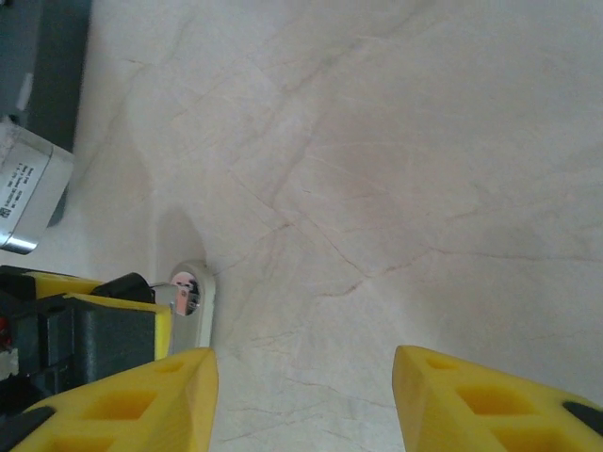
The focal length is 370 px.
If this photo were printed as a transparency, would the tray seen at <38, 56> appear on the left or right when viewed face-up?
left

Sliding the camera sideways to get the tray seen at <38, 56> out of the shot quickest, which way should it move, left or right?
right

